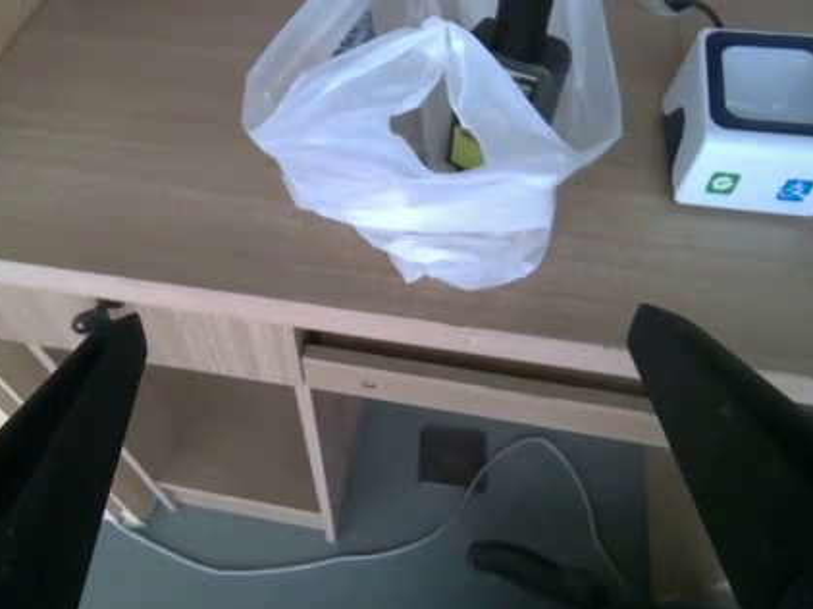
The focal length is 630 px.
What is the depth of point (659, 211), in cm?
44.2
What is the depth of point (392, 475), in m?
1.085
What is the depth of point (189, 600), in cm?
100.0
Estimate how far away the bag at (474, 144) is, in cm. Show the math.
Actual size ≈ 22.6 cm
Edges: (257, 144), (611, 144)
Size in pixels = 611 - 257 = 354 px
Depth = focal length * actual size / size in pixels = 630 * 22.6 / 354 = 40.2 cm
